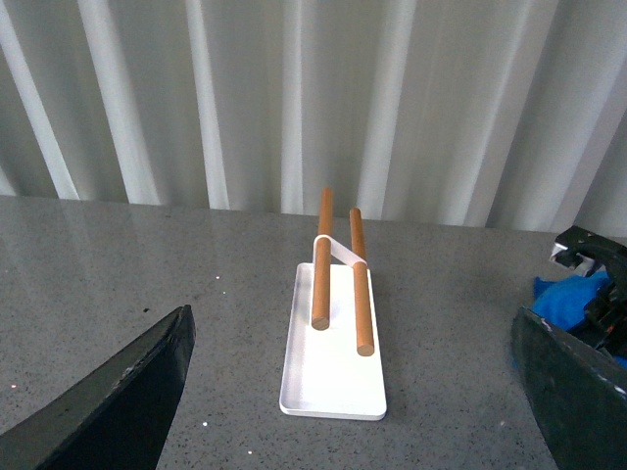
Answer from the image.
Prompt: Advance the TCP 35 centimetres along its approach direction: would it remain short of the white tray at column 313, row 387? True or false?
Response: False

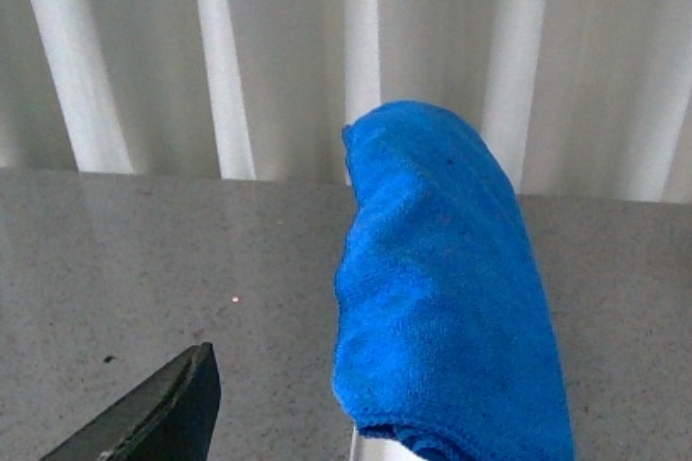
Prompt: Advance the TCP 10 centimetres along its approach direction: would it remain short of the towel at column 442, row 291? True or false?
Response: True

